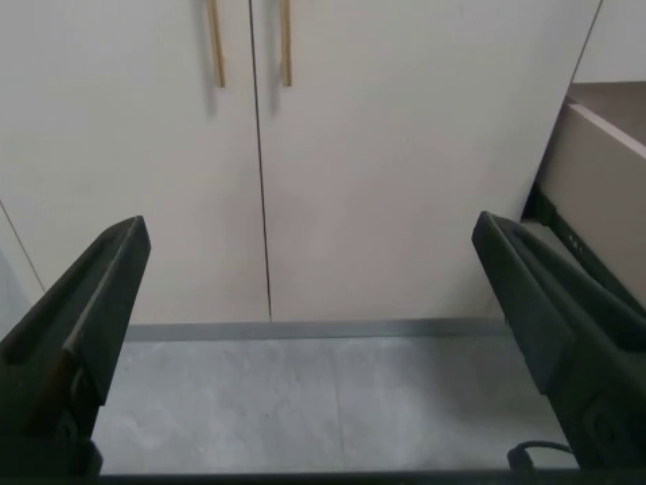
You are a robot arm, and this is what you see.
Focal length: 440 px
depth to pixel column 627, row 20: 0.555 m.
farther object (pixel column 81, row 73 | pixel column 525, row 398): Pixel column 525, row 398.
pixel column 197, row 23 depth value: 0.496 m.
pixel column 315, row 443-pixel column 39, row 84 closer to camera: Pixel column 39, row 84.
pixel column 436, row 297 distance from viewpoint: 0.843 m.
